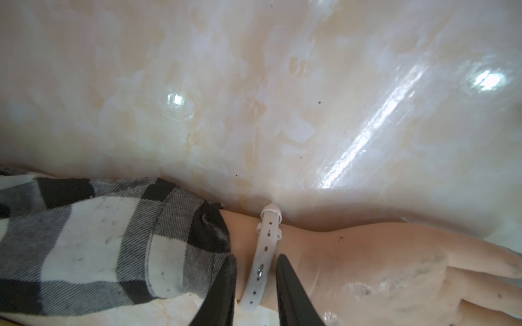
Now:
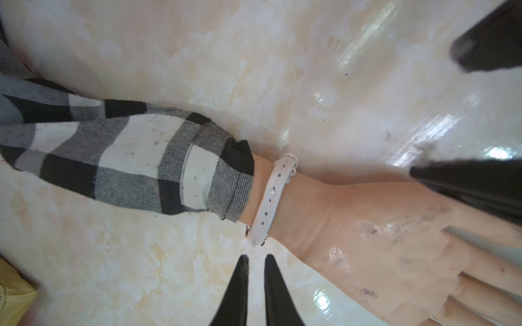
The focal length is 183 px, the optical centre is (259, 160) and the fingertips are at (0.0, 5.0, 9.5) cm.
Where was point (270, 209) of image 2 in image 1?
[258, 288]
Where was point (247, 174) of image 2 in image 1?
[223, 252]
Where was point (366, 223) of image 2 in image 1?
[358, 285]
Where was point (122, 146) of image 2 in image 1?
[67, 250]
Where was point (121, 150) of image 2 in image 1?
[66, 256]
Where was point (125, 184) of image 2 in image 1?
[80, 295]
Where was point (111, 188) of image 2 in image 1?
[64, 301]
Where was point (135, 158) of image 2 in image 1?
[85, 264]
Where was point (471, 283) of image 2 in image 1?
[470, 309]
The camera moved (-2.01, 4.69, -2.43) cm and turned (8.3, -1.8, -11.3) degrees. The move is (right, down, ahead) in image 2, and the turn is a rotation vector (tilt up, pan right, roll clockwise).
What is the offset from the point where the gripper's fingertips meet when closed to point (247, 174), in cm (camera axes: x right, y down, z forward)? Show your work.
Same point in image 1: (223, 252)
Lens distortion: small
Corrected for the turn = (223, 252) rotated by (-8.3, 1.8, 11.3) degrees = (205, 278)
Disparity in y = 278 - 174 = 104 px
Pixels from centre = 278 - 160 = 118 px
Depth = (focal length * move down - pixels from centre * move ahead) / disparity = (183 * 4.69 - 118 * (-2.43)) / 104 = (858.27 - (-286.74)) / 104 = 1145.01 / 104 = 11.0 cm
Right of the camera = (x - centre x) * depth / focal length = (247 - 259) * 11.0 / 183 = -0.7 cm
Down from the camera = (y - centre y) * depth / focal length = (174 - 160) * 11.0 / 183 = 0.8 cm
Offset = (right, down, depth) - fingertips = (-0.7, 0.8, 11.0) - (0.0, 5.0, 9.5) = (-0.7, -4.2, 1.5) cm
Is that point where the fingertips would close? no
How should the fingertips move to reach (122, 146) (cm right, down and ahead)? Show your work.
Same point in image 1: (67, 250)
Lens distortion: small
Corrected for the turn = (67, 250) rotated by (-8.3, 1.8, 11.3) degrees = (49, 240)
Disparity in y = 240 - 146 = 94 px
Pixels from centre = 240 - 160 = 80 px
Depth = (focal length * move down - pixels from centre * move ahead) / disparity = (183 * 4.69 - 80 * (-2.43)) / 94 = (858.27 - (-194.4)) / 94 = 1052.67 / 94 = 11.2 cm
Right of the camera = (x - centre x) * depth / focal length = (122 - 259) * 11.2 / 183 = -8.4 cm
Down from the camera = (y - centre y) * depth / focal length = (146 - 160) * 11.2 / 183 = -0.9 cm
Offset = (right, down, depth) - fingertips = (-8.4, -0.9, 11.2) - (0.0, 5.0, 9.5) = (-8.4, -5.9, 1.7) cm
Is that point where the fingertips would close? no
